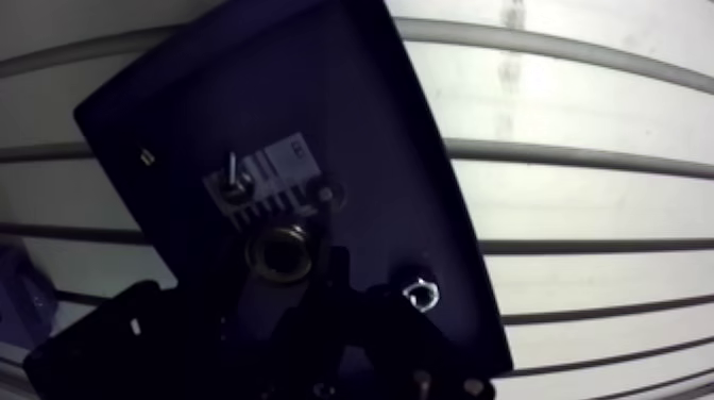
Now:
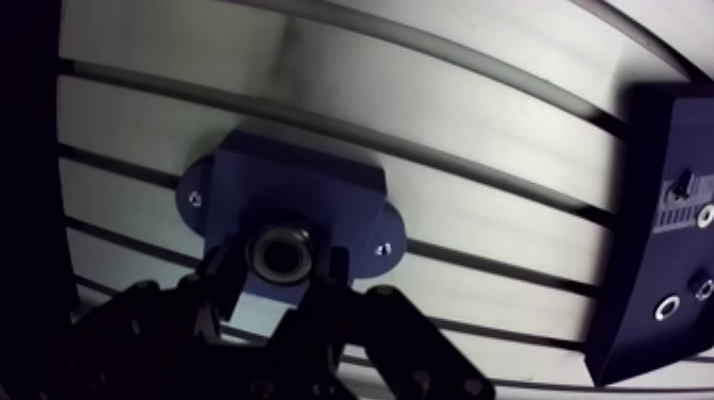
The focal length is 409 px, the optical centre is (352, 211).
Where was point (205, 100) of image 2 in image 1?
out of view
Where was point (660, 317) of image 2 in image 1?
hidden
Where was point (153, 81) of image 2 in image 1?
out of view
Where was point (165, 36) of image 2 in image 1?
out of view
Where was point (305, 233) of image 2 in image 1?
moved
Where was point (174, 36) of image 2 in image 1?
out of view
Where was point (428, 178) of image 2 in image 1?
[37, 244]
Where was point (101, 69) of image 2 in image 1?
out of view
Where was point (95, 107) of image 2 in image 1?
out of view
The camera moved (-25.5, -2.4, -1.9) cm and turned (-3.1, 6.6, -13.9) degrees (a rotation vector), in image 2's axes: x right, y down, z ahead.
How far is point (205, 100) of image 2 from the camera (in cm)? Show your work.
Match in image 1: out of view, so can't triangulate
Depth by eye: about 18.2 cm
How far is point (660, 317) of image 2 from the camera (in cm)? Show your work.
Match in image 1: hidden, so can't triangulate
Depth by eye: about 23.1 cm
